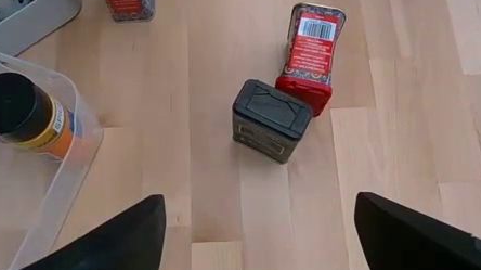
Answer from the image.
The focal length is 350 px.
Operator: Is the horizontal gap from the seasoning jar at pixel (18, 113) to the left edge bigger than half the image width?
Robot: no
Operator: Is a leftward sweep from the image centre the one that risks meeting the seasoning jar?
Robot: yes
